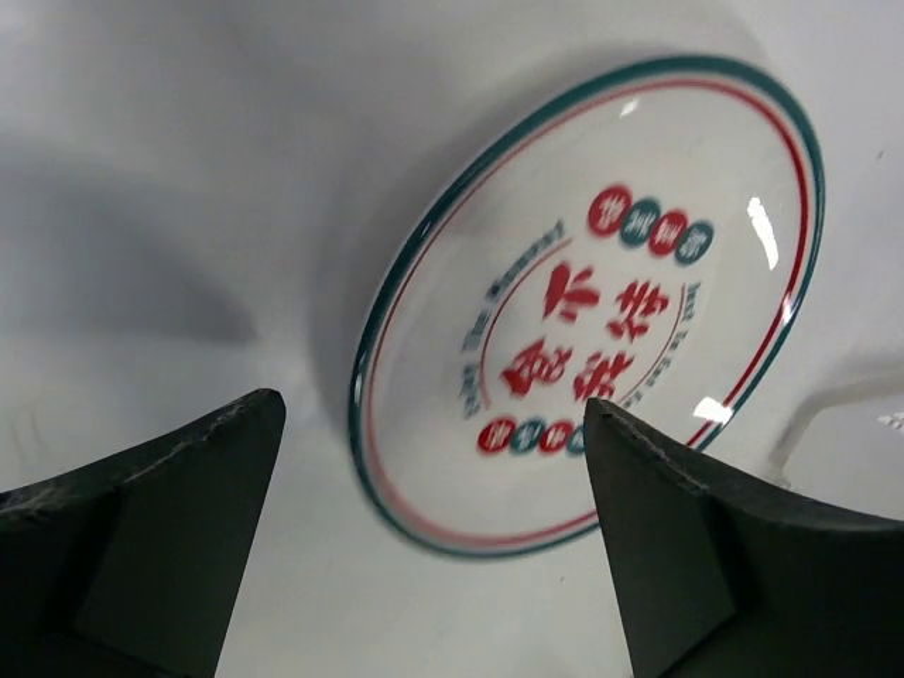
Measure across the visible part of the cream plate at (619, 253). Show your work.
Actual span ≈ 21.6 cm
Opposite edges: (381, 513), (794, 100)
Span in the image = √((794 - 381)² + (513 - 100)²) = 584 px
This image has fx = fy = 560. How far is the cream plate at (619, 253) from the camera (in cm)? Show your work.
Depth = focal length · actual span / span in the image = 560 · 21.6 / 584 = 20.7 cm
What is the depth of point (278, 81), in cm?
12.1
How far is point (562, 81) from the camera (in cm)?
15.3
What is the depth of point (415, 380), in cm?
18.5
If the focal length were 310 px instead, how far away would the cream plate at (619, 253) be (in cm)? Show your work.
Depth = focal length · actual span / span in the image = 310 · 21.6 / 584 = 11.5 cm
